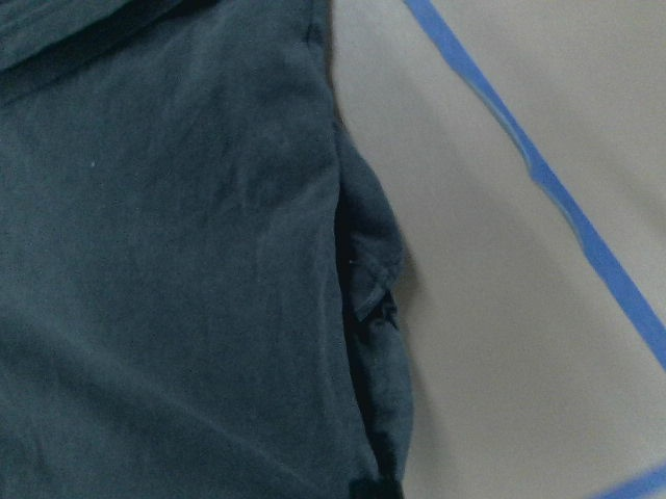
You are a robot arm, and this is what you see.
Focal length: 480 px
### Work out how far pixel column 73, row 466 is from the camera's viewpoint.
23.4 cm.

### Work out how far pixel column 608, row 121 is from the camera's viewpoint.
20.9 cm.

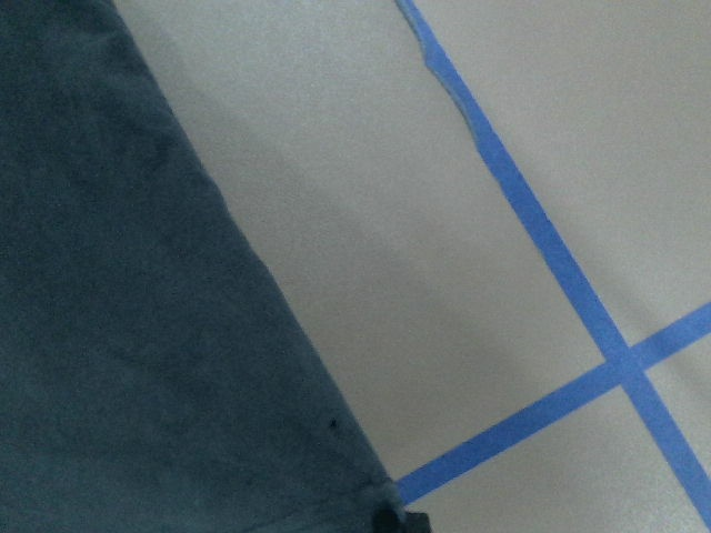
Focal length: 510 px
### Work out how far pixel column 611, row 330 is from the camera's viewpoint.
19.8 cm.

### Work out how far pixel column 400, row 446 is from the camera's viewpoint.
20.0 cm.

